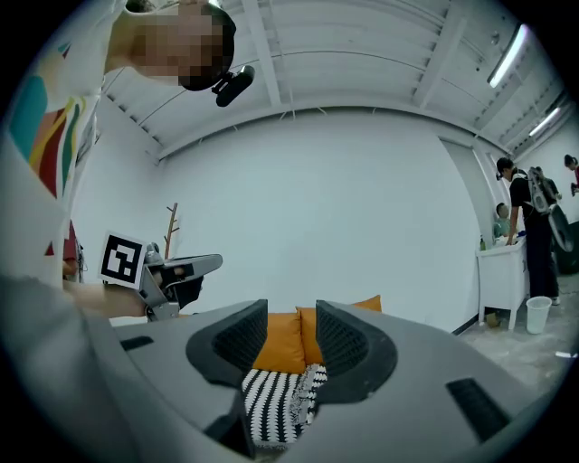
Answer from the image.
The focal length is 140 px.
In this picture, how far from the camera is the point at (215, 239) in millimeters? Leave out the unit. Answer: 1140
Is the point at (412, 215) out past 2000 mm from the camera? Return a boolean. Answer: false
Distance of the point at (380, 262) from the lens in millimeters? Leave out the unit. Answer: 937
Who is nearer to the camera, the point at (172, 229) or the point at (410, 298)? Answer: point at (410, 298)
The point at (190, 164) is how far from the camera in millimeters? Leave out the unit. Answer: 1470
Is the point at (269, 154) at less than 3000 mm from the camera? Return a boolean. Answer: true
